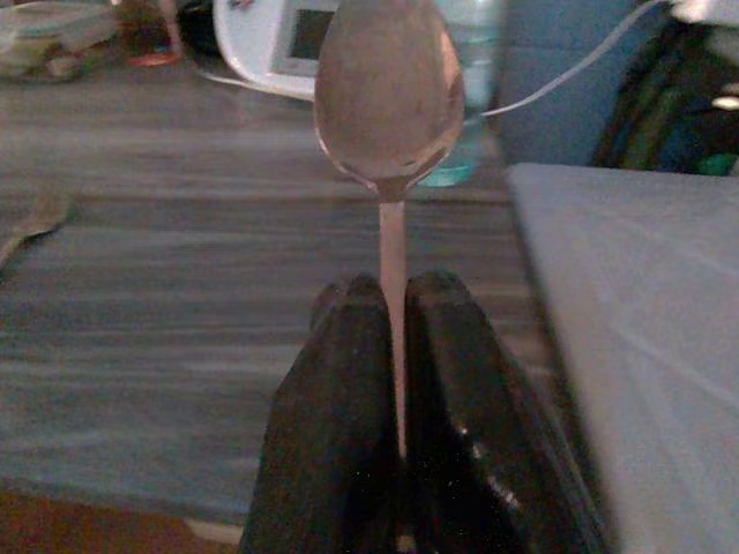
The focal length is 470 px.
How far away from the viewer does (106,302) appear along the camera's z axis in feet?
0.776

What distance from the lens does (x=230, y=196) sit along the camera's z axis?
32.7 cm

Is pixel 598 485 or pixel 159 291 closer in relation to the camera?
pixel 598 485

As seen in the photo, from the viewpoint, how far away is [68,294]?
24.1 centimetres

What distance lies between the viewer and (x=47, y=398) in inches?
7.50

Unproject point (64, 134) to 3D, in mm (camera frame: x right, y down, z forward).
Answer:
(-266, -117, 407)

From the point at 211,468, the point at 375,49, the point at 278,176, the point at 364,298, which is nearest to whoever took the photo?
the point at 364,298

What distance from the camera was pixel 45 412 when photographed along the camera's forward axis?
18.6 centimetres

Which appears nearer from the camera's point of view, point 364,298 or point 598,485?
point 364,298

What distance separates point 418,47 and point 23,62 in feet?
1.872

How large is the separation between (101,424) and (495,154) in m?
0.343

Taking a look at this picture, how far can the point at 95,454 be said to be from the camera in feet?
0.566

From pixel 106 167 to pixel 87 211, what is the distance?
0.221 ft

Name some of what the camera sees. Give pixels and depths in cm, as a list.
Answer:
- silver metal spoon [390, 109]: 11.8 cm

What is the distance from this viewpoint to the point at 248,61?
472 millimetres

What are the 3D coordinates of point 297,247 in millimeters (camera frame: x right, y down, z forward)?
(-43, -13, 280)

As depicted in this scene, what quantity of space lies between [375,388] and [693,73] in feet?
1.943

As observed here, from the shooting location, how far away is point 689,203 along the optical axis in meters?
0.350
